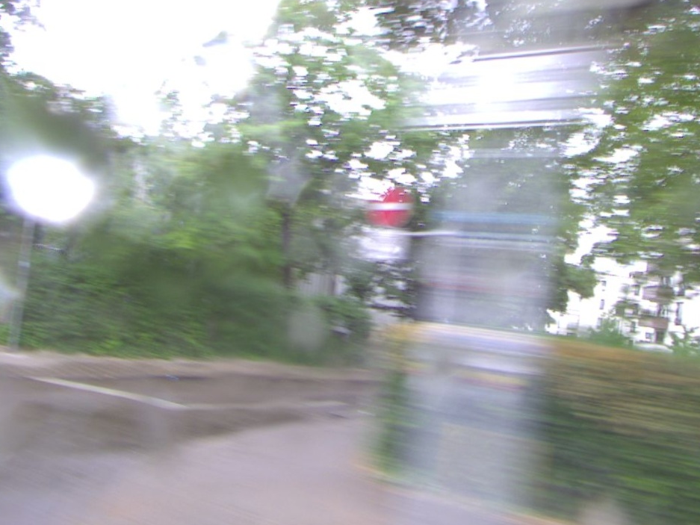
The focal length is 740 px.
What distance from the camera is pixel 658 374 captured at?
577cm

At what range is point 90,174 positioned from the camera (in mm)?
17638

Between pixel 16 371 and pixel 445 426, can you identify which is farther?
pixel 16 371

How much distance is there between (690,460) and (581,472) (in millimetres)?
899

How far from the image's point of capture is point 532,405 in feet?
20.7

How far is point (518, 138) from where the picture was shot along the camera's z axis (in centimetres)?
236

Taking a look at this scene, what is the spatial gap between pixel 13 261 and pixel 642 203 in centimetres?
1418

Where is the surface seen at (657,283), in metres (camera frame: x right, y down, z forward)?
(6.91, 0.45, 16.19)

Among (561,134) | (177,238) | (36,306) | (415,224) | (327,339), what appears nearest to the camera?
(561,134)

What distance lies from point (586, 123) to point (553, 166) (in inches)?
5.9

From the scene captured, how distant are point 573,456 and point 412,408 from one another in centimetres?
169

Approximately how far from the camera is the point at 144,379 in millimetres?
15813

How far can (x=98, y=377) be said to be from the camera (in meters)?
15.2

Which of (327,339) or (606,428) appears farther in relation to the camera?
(327,339)

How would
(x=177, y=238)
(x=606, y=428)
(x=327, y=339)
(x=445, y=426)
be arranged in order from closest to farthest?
1. (x=606, y=428)
2. (x=445, y=426)
3. (x=177, y=238)
4. (x=327, y=339)

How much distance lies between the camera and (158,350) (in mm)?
18691

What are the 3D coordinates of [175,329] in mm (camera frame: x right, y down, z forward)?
(-4439, 1695, 19140)

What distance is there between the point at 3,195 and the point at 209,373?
584 cm

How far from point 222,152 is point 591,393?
1510 centimetres

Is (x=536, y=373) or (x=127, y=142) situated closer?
(x=536, y=373)

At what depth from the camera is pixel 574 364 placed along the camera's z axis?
6.15 meters

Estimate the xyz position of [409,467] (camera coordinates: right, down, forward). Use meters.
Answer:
(0.61, 1.99, 7.27)

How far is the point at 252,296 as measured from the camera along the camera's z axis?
2109 centimetres
